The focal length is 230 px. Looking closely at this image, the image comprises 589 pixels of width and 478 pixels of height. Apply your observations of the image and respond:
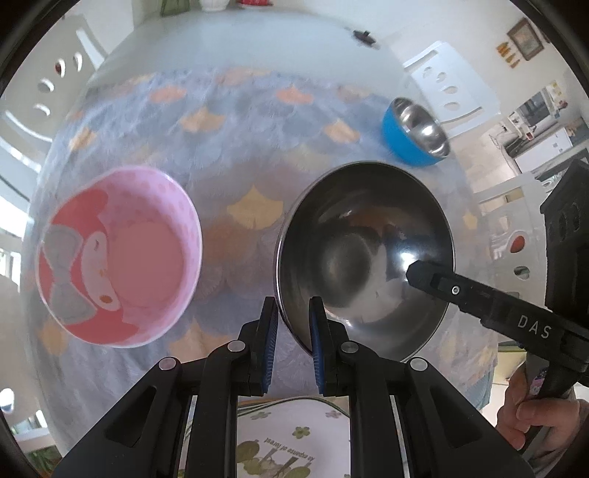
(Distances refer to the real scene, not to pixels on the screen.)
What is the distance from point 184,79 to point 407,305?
0.384 metres

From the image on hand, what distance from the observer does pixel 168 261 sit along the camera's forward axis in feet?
0.585

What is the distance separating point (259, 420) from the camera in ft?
0.456

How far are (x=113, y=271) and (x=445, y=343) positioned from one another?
1.322 ft

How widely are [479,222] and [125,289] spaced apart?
0.548m

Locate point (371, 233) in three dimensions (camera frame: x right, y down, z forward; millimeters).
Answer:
(54, -8, 147)

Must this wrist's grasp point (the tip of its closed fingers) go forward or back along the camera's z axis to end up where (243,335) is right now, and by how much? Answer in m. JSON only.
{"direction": "back", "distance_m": 0.043}

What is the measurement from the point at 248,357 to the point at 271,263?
13.5 centimetres

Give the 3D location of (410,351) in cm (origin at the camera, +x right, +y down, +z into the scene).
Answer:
(7.4, 6.6, 11.6)

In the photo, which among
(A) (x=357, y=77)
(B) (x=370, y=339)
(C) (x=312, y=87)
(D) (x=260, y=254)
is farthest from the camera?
(A) (x=357, y=77)

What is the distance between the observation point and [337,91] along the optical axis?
30.7 centimetres

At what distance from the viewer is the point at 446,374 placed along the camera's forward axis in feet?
0.752

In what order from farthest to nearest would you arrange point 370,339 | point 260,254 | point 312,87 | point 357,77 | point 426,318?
point 357,77
point 312,87
point 260,254
point 370,339
point 426,318

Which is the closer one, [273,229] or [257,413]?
[257,413]

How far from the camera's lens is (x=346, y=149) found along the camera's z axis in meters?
0.270

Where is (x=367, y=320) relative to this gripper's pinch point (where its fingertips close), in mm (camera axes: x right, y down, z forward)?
(53, 18, 16)

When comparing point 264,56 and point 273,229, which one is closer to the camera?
point 273,229

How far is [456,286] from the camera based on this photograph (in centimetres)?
9.9

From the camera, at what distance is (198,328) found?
0.575ft

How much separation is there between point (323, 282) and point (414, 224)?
0.239ft

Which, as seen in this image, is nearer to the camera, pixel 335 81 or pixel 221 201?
pixel 221 201

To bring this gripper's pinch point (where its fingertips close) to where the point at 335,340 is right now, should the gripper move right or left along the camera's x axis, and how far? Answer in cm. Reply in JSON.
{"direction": "right", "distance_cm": 1.8}

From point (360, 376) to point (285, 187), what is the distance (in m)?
0.200

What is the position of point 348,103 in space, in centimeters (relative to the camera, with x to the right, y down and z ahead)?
(8.9, -22.6, 30.3)

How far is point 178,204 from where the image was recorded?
0.495 feet

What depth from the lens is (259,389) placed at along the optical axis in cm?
6.3

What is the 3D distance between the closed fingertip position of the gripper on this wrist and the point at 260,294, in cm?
7.3
